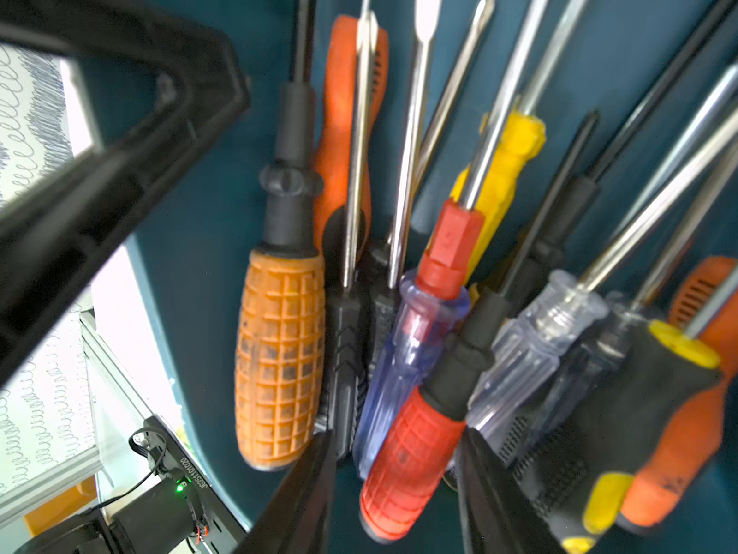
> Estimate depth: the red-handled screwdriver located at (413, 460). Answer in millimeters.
Around 88 millimetres
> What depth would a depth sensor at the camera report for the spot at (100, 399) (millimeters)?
Around 542 millimetres
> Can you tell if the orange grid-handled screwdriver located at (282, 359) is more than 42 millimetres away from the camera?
Yep
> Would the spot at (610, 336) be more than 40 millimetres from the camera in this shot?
Yep
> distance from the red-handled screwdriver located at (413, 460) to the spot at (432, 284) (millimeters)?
Around 47 millimetres
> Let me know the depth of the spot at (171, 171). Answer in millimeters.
Around 67 millimetres
